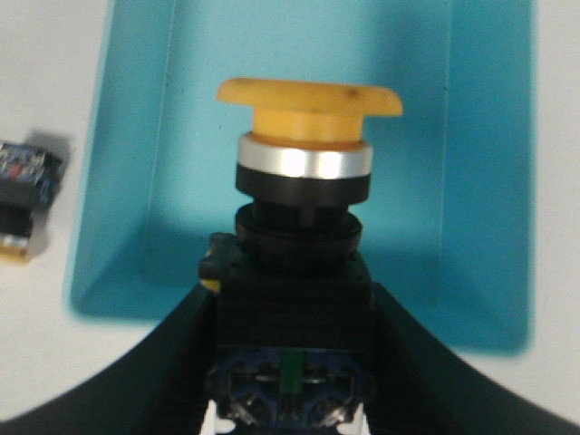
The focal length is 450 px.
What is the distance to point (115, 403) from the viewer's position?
63 mm

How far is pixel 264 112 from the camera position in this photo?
0.093m

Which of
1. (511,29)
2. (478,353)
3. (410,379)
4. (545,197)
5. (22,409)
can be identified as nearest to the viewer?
(410,379)

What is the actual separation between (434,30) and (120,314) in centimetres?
30.3

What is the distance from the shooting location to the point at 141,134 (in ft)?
0.984

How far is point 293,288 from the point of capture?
3.58 inches

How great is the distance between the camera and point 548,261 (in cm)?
34.5

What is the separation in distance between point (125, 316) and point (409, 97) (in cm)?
25.3

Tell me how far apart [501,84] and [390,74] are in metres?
0.093

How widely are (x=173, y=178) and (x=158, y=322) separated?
130 millimetres

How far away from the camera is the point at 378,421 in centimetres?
9.5

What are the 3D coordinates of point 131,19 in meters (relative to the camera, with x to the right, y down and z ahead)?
(-0.091, -0.110, 0.265)

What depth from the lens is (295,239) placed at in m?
0.091

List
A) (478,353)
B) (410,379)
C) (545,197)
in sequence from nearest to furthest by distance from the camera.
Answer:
(410,379) → (478,353) → (545,197)

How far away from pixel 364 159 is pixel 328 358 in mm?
42

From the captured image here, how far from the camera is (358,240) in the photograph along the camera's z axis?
0.103m

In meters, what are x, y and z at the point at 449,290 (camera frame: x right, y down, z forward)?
(0.114, 0.059, 0.316)

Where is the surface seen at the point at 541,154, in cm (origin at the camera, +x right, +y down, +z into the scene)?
(19.9, -4.1, 35.3)

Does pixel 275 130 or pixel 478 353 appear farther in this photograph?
pixel 478 353

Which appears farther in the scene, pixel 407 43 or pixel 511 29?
pixel 407 43

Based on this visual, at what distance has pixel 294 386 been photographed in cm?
9.4

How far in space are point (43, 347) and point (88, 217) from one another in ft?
0.480
